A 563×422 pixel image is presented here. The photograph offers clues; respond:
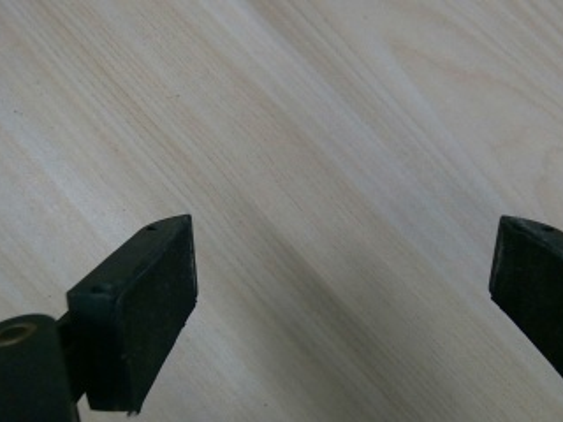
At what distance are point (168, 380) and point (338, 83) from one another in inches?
4.92

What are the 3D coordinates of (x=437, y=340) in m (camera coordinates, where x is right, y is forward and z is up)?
(0.056, 0.134, -0.047)

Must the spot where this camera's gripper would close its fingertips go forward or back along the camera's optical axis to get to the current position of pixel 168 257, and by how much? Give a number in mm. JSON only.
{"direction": "back", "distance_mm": 29}

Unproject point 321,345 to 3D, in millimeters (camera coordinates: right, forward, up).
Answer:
(14, 134, -47)

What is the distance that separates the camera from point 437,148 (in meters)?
0.14

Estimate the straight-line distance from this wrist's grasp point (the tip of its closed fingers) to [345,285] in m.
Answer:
0.03

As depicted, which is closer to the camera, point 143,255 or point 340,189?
point 143,255

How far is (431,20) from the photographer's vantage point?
15.2cm

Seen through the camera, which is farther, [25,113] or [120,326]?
[25,113]

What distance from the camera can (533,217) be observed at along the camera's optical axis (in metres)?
0.14

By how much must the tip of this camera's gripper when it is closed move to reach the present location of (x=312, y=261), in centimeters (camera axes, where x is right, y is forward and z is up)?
(-0.6, 2.7, -1.2)

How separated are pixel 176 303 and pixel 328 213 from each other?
0.231ft

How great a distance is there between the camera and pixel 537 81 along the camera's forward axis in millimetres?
147

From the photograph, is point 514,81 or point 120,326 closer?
point 120,326

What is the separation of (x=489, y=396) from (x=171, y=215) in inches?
5.18

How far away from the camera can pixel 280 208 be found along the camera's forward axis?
5.58 inches

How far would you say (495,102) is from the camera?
14.6 cm

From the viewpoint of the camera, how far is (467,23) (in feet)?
0.50

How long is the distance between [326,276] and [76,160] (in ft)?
0.33

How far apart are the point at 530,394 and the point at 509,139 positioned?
0.10 metres

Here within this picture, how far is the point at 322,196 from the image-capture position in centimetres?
14.2

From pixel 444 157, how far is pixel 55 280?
149 millimetres

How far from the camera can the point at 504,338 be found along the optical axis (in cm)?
13.3

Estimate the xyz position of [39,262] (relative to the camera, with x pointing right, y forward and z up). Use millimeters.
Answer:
(-84, 140, -18)

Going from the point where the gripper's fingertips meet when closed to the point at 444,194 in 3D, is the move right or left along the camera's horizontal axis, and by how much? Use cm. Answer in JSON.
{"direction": "right", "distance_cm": 4.5}
